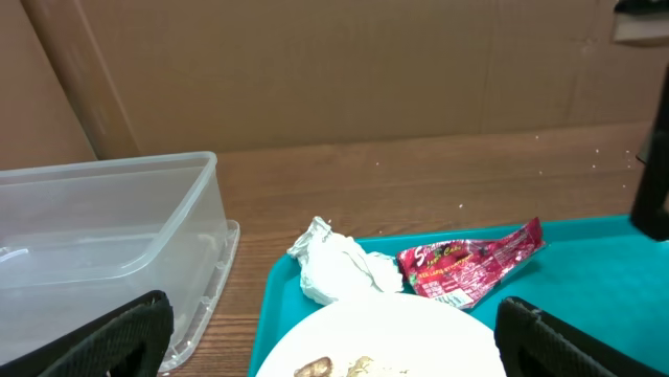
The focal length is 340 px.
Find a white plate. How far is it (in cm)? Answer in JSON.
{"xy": [408, 330], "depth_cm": 25.5}
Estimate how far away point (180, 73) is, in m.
0.579
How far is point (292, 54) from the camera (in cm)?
55.0
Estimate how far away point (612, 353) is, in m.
0.063
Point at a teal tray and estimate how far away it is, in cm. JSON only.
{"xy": [593, 279], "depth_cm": 29.7}
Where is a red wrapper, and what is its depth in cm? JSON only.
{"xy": [454, 270], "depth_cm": 30.3}
